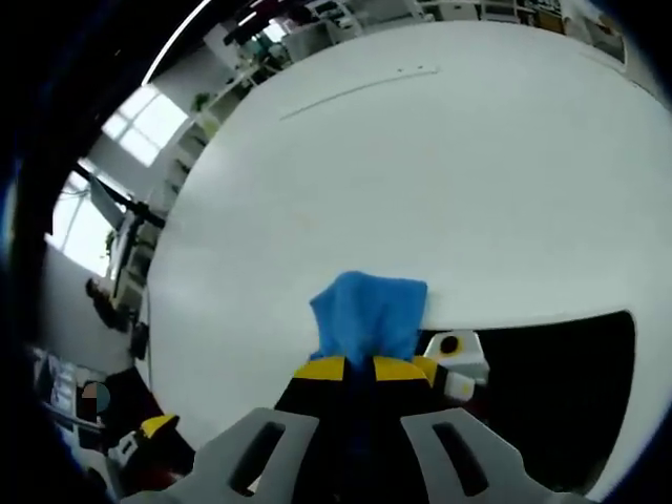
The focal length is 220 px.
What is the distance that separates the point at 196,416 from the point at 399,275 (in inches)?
11.99

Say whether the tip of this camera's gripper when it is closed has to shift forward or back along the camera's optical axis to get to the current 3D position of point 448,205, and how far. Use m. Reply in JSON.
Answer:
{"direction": "forward", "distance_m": 0.025}

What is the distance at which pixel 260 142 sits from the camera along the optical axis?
0.35m

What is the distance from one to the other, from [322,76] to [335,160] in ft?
1.23

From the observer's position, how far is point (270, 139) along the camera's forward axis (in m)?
0.34

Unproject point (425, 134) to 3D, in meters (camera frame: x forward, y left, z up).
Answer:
(0.189, -0.079, 0.122)

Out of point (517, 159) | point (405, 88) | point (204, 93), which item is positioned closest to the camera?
point (517, 159)

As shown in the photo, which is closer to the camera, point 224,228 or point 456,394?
point 456,394

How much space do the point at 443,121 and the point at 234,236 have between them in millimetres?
284

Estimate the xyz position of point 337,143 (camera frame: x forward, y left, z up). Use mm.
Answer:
(241, 12, 135)

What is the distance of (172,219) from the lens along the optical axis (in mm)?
462

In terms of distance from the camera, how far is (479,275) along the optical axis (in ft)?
0.41

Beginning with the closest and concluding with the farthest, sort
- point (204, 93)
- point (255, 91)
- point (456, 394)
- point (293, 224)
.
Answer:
1. point (456, 394)
2. point (293, 224)
3. point (255, 91)
4. point (204, 93)

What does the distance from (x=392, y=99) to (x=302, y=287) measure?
263 millimetres

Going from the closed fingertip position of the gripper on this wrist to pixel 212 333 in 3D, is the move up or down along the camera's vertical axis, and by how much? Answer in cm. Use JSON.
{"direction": "down", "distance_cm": 3.5}

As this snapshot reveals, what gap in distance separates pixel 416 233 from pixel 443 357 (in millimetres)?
88

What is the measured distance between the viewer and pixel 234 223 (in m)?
0.27

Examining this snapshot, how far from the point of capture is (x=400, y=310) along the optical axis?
11.8 cm

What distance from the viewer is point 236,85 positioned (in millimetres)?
2644

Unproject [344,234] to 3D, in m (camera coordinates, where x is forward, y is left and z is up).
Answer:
(0.183, 0.002, 0.018)

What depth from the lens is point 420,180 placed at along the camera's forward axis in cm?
17.1

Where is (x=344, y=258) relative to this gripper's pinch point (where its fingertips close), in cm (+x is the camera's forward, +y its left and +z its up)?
(4.6, 1.3, 5.3)

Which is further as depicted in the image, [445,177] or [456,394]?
[445,177]

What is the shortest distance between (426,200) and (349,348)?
12.3 centimetres

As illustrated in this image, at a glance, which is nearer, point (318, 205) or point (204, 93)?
point (318, 205)

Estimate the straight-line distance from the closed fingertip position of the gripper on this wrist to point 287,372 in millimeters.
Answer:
77

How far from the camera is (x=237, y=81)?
7.901 feet
